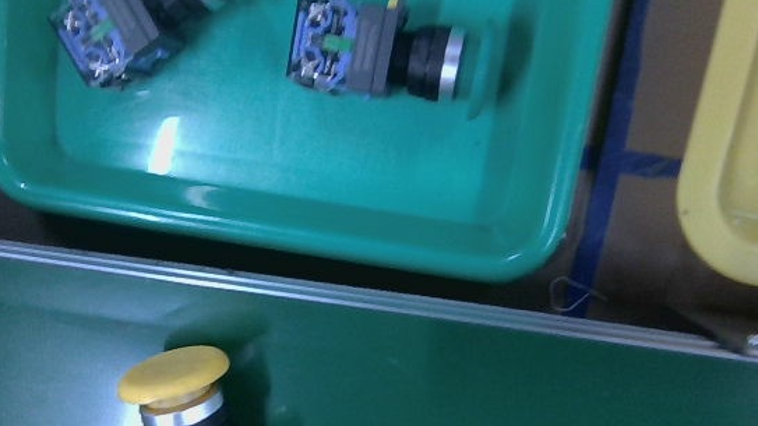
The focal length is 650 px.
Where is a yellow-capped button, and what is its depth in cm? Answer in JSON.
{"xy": [171, 379], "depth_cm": 21.7}
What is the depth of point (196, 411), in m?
0.22
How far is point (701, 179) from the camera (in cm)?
23.9
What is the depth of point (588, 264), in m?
0.28
